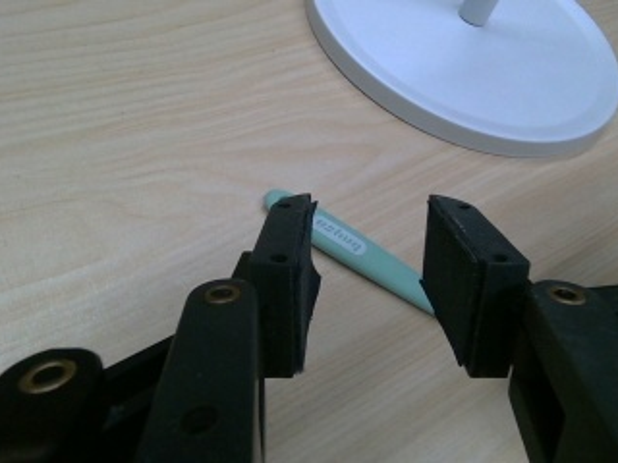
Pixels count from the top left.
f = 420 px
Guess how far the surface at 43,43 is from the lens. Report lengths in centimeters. roughly 19.8 cm
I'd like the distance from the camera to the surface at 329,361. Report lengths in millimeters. roughly 148 mm
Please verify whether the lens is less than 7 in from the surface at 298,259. yes
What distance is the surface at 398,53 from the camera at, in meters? roughly 0.225 m
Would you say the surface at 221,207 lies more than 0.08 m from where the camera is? yes
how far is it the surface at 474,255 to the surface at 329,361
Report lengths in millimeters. roughly 84 mm
